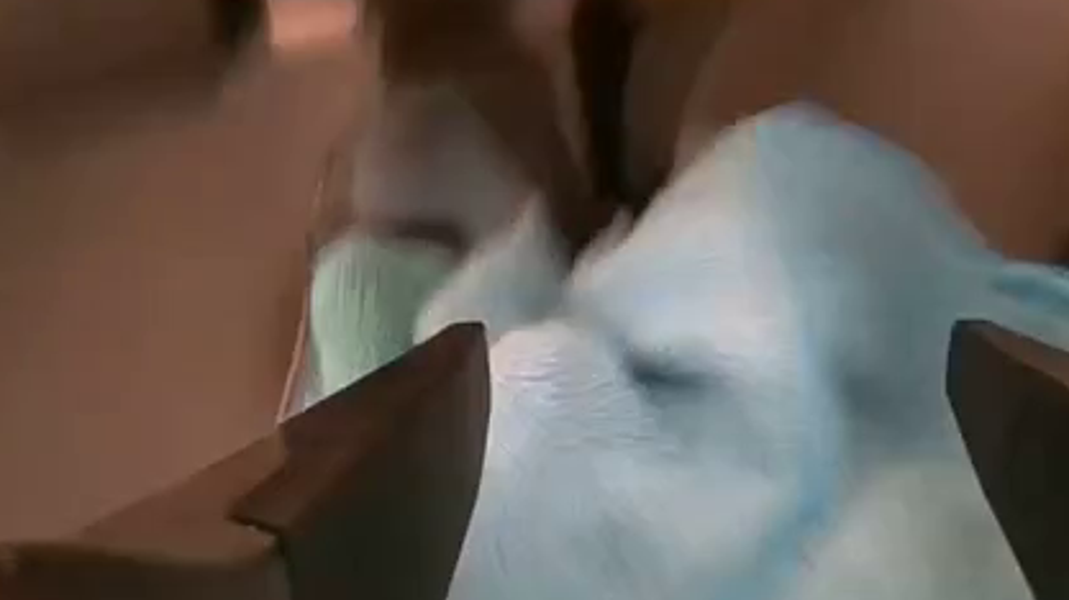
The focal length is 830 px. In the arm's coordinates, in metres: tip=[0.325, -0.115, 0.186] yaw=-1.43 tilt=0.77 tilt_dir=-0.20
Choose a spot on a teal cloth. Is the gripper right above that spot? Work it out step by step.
Teal cloth: at (708, 450)
Going straight down, the gripper lands at: (621, 418)
Gap right in the picture ≈ 0.015 m
Gap up in the picture ≈ -0.006 m
Picture right, in the arm's axes = (cos(yaw), sin(yaw)) = (cos(-1.43), sin(-1.43)) = (0.140, -0.990)
Picture up, in the arm's axes = (-sin(yaw), cos(yaw)) = (0.990, 0.140)
Move = gap right · picture right + gap up · picture up = 0.015 · (0.140, -0.990) + (-0.006) · (0.990, 0.140) = (-0.004, -0.016) m
Goal = tip + move = (0.325, -0.115) + (-0.004, -0.016) = (0.321, -0.131) m
Length of the move = √((-0.004)² + (-0.016)²) = 0.016 m
Lined up (within 0.02 m)? 0.016 < 0.02, so yes
